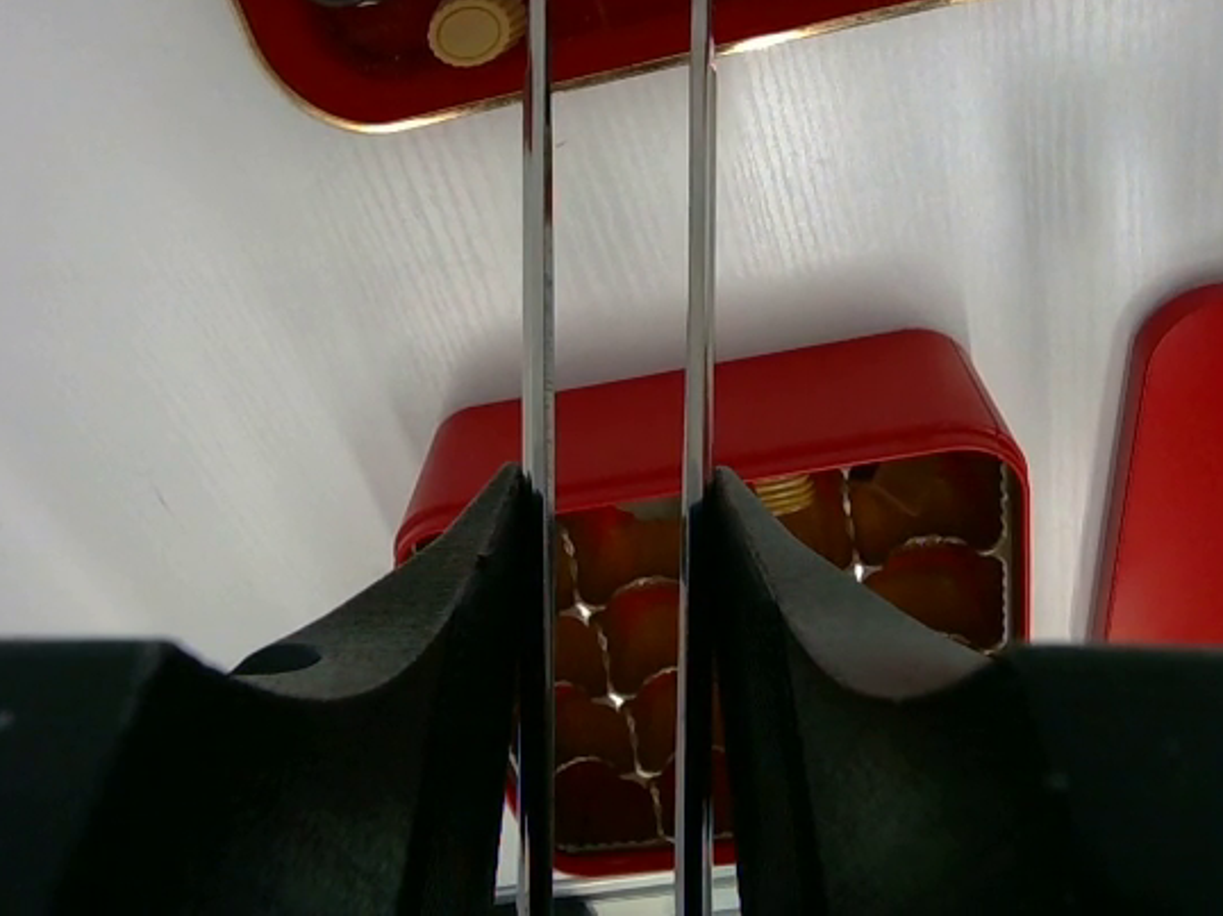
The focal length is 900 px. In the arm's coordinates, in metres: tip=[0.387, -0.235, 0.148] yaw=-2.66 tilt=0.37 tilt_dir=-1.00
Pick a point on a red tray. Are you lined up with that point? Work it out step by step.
Red tray: at (364, 80)
Spot straight below the gripper: (635, 221)
Offset right in the picture ≈ -0.072 m
Offset up in the picture ≈ 0.042 m
Picture right, in the arm's axes = (cos(yaw), sin(yaw)) = (cos(-2.66), sin(-2.66)) = (-0.886, -0.463)
Picture up, in the arm's axes = (-sin(yaw), cos(yaw)) = (0.463, -0.886)
Move = offset right · picture right + offset up · picture up = -0.072 · (-0.886, -0.463) + 0.042 · (0.463, -0.886) = (0.083, -0.004) m
Goal = tip + move = (0.387, -0.235) + (0.083, -0.004) = (0.470, -0.239) m
Length of the move = √(0.083² + (-0.004)²) = 0.083 m
Lined up (within 0.02 m)? 0.083 ≥ 0.02, so no
